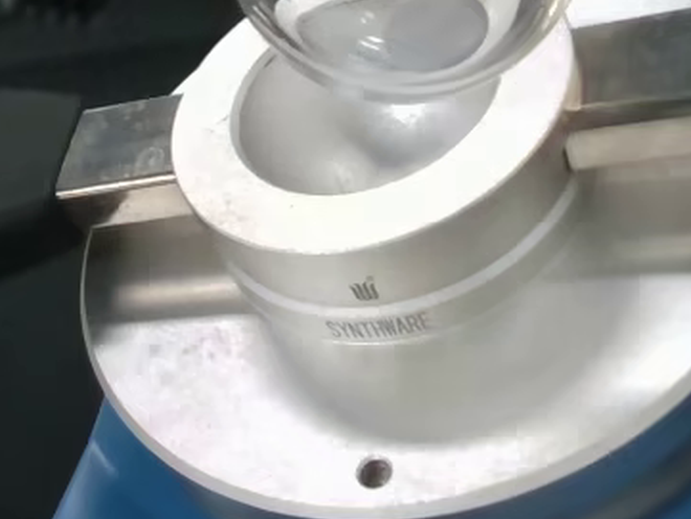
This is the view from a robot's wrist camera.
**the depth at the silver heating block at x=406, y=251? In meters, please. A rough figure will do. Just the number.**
0.19

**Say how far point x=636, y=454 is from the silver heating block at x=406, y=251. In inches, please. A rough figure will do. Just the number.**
2

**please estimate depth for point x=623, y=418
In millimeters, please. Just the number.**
191

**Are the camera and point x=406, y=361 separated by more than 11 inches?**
No.

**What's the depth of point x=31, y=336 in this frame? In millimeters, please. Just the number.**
366

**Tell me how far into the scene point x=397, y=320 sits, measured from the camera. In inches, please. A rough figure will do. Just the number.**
8

